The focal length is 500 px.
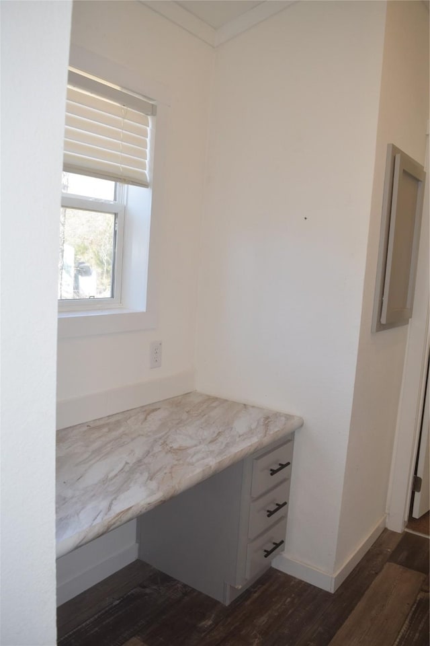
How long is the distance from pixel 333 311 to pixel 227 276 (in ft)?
1.93

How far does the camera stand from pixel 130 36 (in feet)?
6.73

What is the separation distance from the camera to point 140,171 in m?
2.20

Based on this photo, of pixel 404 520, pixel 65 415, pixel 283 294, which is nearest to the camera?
pixel 65 415

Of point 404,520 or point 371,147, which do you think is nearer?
point 371,147

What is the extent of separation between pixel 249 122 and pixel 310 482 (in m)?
1.73

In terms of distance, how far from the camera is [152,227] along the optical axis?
7.44ft

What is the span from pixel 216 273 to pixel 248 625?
158 centimetres

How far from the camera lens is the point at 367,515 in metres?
2.61

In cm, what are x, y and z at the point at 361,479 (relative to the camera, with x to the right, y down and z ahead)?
(72, 77, 244)

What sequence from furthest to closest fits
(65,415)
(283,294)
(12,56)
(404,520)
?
(404,520), (283,294), (65,415), (12,56)

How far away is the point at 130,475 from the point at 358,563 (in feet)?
4.92

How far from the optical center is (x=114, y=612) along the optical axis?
205 cm

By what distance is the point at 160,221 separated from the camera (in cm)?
231

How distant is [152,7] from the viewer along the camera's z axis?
6.93 ft

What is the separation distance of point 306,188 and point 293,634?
1870 millimetres

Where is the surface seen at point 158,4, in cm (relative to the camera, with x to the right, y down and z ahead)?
(-24, -137, 213)

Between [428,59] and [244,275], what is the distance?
1.54 metres

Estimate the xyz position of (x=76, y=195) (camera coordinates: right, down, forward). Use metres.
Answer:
(-0.58, -0.53, 2.07)

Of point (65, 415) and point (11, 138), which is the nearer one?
point (11, 138)

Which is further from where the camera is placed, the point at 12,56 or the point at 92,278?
the point at 92,278

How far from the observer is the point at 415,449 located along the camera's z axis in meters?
2.85

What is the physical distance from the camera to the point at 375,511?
2.72 metres
